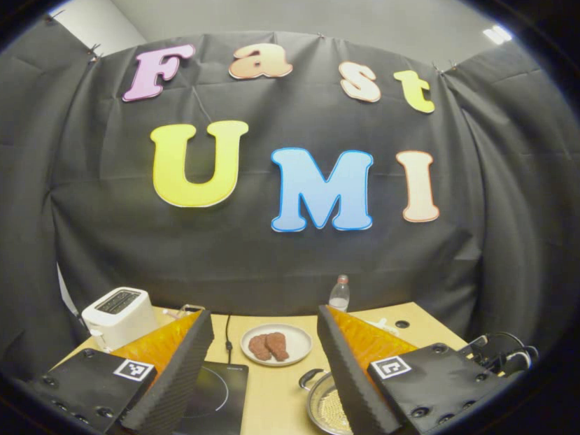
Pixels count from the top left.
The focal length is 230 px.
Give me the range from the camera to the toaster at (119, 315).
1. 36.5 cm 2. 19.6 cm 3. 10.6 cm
1
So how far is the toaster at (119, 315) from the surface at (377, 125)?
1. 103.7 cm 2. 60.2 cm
1
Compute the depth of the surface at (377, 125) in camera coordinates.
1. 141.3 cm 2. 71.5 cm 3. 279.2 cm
2
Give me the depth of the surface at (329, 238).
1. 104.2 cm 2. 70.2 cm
2
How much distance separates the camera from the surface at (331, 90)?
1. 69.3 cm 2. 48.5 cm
1
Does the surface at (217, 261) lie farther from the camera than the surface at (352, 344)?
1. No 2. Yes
2
